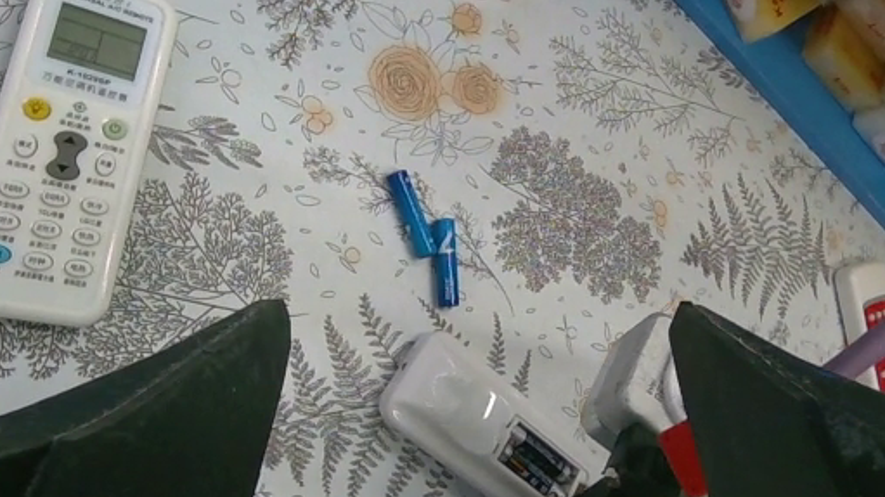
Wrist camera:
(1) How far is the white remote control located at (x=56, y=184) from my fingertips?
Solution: about 17.9 centimetres
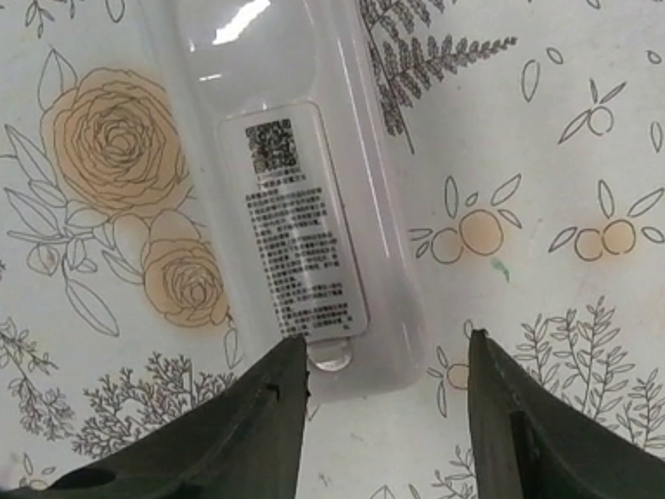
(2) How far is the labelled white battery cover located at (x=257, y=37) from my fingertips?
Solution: about 7.5 centimetres
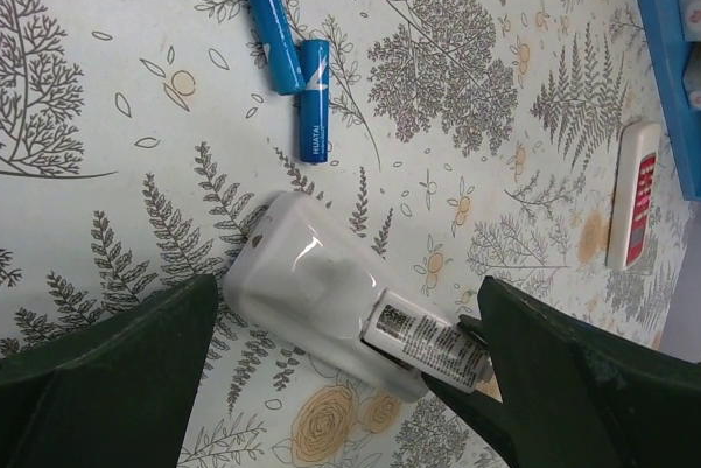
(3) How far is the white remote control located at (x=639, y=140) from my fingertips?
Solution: about 34.5 centimetres
